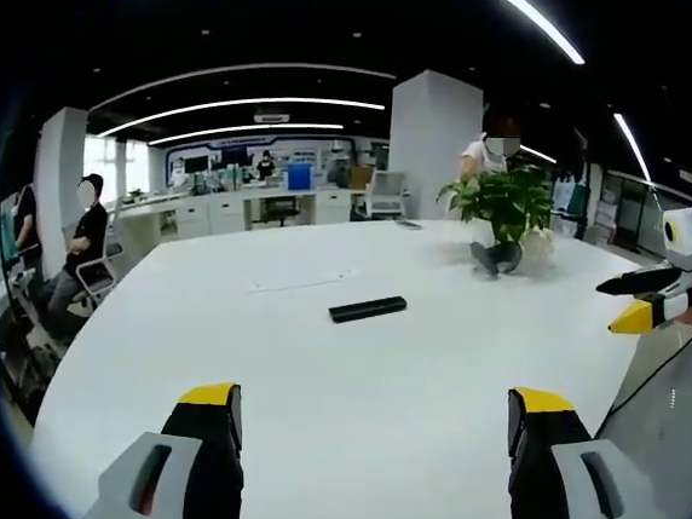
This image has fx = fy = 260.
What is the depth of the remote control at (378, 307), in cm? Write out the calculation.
True size: about 15.1 cm
Edge pixels: (330, 316), (407, 302)
Apparent size = sqrt((407 - 330)^2 + (316 - 302)^2) = 78 px
Depth = focal length * true size / apparent size = 260 * 15.1 / 78 = 50.3 cm
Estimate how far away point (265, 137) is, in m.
4.537
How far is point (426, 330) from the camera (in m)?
0.427
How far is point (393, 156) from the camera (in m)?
3.424
